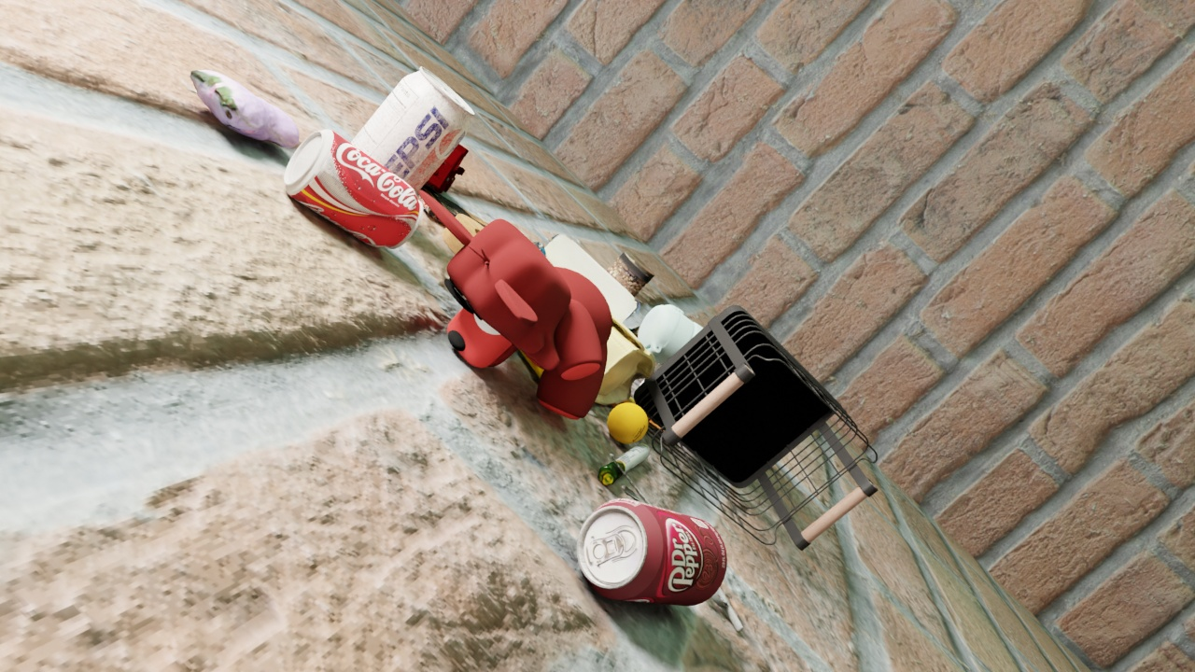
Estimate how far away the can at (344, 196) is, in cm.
72.5
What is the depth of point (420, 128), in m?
0.793
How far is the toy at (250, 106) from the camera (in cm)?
72.9
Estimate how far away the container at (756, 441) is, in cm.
92.8
